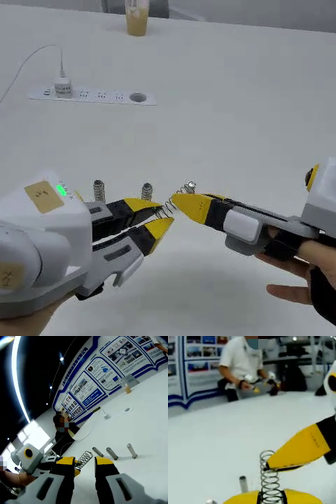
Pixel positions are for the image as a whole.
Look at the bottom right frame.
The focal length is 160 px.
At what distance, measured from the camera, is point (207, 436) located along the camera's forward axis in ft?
1.949

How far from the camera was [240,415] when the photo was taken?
2.862ft

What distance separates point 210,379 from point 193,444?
2.161m

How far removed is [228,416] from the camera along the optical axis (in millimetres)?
883

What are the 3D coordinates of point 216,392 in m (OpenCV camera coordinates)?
(-0.617, -0.468, 2.637)

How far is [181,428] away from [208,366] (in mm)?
1946

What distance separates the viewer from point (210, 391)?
100.10 inches

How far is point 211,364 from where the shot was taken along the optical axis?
8.036 ft

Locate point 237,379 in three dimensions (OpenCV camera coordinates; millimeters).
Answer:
(-141, -377, 1424)

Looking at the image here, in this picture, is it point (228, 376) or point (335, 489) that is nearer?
point (335, 489)

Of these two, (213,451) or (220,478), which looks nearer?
(220,478)

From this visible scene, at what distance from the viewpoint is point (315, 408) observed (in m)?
0.889

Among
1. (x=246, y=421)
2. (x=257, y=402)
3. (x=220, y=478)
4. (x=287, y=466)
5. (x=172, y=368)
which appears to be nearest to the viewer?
(x=287, y=466)

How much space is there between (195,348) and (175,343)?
36.6 cm

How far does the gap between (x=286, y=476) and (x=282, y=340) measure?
4.018m

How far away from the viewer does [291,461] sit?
0.371ft

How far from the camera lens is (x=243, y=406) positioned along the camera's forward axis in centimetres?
116.1

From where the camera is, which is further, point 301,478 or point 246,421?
point 246,421

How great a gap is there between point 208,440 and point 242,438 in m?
0.128

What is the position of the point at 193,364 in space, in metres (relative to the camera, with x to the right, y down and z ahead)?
(-0.919, -0.857, 2.204)

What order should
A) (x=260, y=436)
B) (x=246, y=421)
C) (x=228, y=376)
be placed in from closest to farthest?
1. (x=260, y=436)
2. (x=246, y=421)
3. (x=228, y=376)

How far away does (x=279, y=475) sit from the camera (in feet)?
1.043

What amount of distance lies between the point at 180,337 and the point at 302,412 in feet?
6.968
